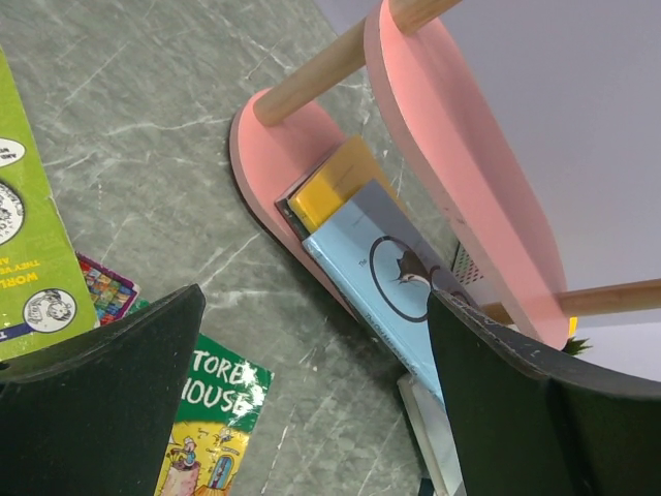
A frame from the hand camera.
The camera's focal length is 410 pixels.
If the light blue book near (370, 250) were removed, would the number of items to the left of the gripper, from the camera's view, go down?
no
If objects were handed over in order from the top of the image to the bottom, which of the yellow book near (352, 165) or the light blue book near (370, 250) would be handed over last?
the light blue book
